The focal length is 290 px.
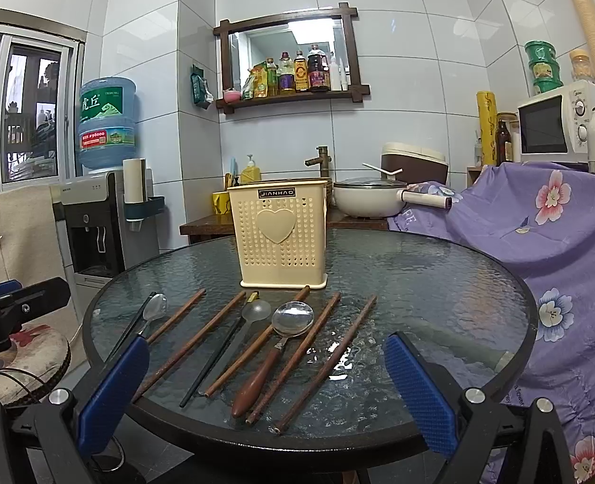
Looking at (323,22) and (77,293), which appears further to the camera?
(323,22)

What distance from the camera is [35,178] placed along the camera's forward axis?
0.86 meters

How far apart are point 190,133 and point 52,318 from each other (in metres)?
1.03

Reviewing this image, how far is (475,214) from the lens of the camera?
0.83m

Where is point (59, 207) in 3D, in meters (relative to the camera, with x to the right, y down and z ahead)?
(-1.008, -0.159, 0.940)

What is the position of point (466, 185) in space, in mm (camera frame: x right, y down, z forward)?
(874, -289, 1302)

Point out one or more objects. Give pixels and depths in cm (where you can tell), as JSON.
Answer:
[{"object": "clear-handled spoon", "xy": [154, 308]}, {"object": "cream perforated utensil holder", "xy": [282, 237], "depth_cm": 42.4}, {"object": "wooden-handled metal spoon", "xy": [291, 319], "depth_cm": 31.2}, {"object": "round glass table", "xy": [431, 284]}, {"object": "translucent grey spoon", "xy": [255, 311], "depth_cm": 34.5}]

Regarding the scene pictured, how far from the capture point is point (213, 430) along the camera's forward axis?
0.558ft

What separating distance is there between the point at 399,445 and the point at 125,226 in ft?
3.71

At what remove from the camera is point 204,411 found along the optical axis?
19.3 centimetres

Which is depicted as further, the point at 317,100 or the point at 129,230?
the point at 317,100

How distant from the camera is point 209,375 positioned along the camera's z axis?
9.40 inches

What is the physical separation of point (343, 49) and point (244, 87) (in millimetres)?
557

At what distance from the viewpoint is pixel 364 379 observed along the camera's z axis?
0.23m

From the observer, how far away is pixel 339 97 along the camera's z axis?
4.223 feet

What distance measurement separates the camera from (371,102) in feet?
4.27

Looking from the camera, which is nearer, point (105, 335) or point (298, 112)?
point (105, 335)

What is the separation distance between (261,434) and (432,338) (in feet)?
0.69
